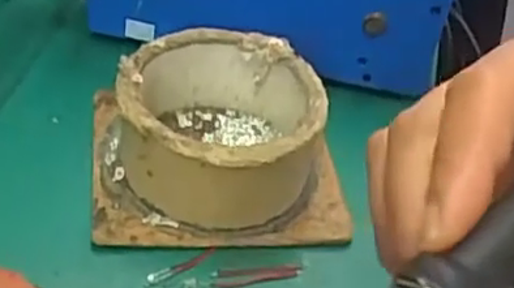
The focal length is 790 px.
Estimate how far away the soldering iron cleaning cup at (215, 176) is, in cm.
34.6
